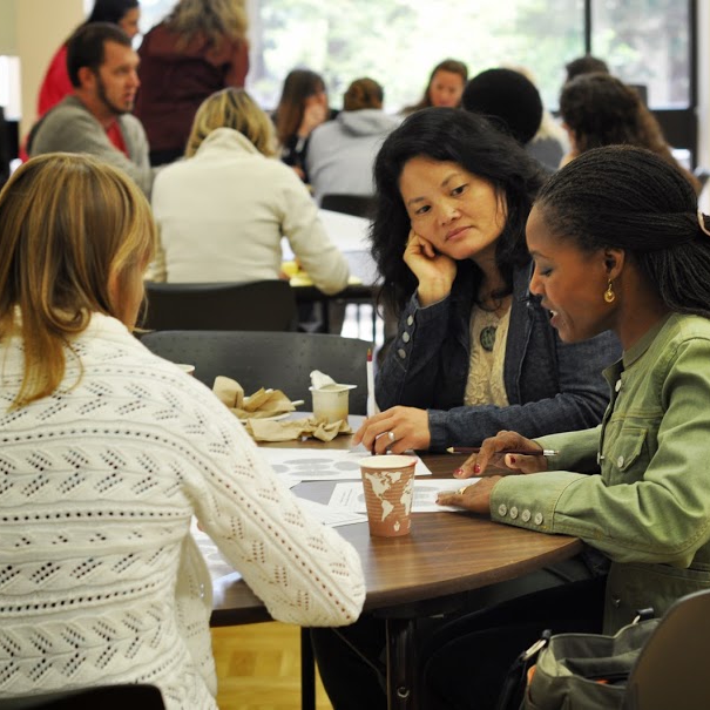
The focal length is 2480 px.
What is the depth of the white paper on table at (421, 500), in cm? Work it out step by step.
Edges: (335, 485), (473, 483)
True size ~ 20.1 cm
Size in pixels = sqrt((473 - 335)**2 + (485 - 483)**2) = 138 px
Distance from the camera = focal length * true size / size in pixels = 2480 * 20.1 / 138 = 361.2 cm
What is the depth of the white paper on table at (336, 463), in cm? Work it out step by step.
Edges: (268, 463), (428, 468)
True size ~ 25.9 cm
Size in pixels = sqrt((428 - 268)**2 + (468 - 463)**2) = 160 px
Distance from the camera = focal length * true size / size in pixels = 2480 * 25.9 / 160 = 401.4 cm
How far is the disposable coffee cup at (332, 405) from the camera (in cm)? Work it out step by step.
Edges: (310, 389), (352, 389)
True size ~ 7.6 cm
Size in pixels = 352 - 310 = 42 px
Distance from the camera = focal length * true size / size in pixels = 2480 * 7.6 / 42 = 448.8 cm
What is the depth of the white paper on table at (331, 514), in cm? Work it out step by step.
Edges: (298, 503), (366, 519)
True size ~ 9.7 cm
Size in pixels = sqrt((366 - 298)**2 + (519 - 503)**2) = 70 px
Distance from the camera = focal length * true size / size in pixels = 2480 * 9.7 / 70 = 343.7 cm
